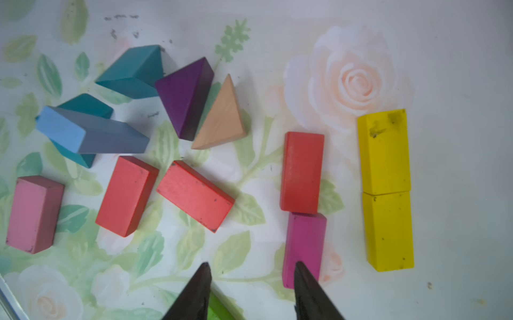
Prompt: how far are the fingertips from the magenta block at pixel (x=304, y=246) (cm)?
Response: The gap from the gripper tips to the magenta block at pixel (x=304, y=246) is around 6.9 centimeters.

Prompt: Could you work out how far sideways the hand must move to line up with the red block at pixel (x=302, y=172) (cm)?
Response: Seen from the wrist camera, the red block at pixel (x=302, y=172) is offset from the fingertips by 4.0 centimeters to the right.

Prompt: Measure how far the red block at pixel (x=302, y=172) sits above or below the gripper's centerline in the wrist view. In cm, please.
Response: In the wrist view, the vertical jog that puts the tool tip in line with the red block at pixel (x=302, y=172) is 2.0 centimeters up.

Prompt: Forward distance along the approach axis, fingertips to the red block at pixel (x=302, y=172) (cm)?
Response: Along the tool axis, the red block at pixel (x=302, y=172) sits beyond the tool tip by 6.5 centimeters.

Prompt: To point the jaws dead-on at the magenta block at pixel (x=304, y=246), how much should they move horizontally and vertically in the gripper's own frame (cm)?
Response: The in-plane displacement from the gripper axis to the magenta block at pixel (x=304, y=246) amounts to 4.3 centimeters to the right and 3.3 centimeters down.

